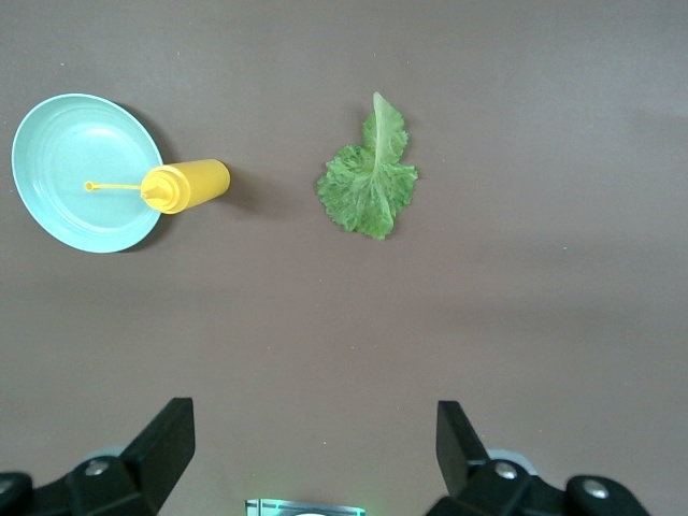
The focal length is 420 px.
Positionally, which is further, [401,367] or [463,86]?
[401,367]

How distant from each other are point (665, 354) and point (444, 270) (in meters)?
0.34

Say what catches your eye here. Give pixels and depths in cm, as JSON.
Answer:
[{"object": "green lettuce leaf", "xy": [368, 184], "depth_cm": 51.9}]

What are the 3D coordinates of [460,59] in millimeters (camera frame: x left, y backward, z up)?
(-135, -488, 237)

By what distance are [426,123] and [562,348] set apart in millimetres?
366

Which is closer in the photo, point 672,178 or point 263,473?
point 672,178

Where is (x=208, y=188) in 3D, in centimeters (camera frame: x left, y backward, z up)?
(15.5, -46.4, 8.0)

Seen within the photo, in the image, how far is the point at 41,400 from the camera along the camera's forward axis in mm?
649

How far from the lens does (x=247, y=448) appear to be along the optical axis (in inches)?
25.81

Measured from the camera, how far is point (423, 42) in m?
0.48

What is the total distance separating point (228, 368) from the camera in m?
0.62

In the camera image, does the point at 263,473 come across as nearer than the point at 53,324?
No

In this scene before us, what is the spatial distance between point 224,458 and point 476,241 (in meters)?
0.52

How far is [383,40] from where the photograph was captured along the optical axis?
0.49m

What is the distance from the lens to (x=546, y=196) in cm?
52.6

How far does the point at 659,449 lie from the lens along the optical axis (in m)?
0.62

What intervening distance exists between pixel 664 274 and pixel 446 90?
1.240 ft

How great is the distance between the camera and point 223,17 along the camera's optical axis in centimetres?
48.8
